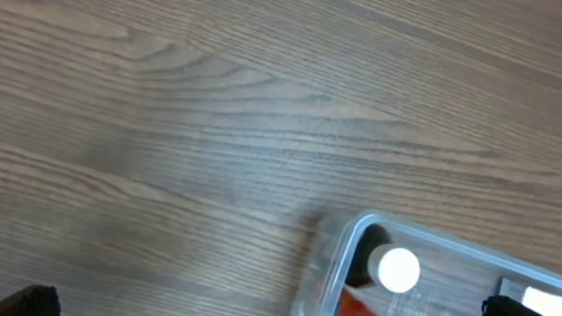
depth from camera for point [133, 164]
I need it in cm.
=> Maybe 37.4 cm.
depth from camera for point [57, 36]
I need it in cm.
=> Maybe 36.2 cm.
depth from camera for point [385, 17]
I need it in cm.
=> Maybe 43.1 cm.
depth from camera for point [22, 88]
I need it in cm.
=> Maybe 35.5 cm.
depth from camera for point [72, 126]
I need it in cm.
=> Maybe 36.3 cm.
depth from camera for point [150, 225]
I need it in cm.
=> Maybe 37.6 cm.
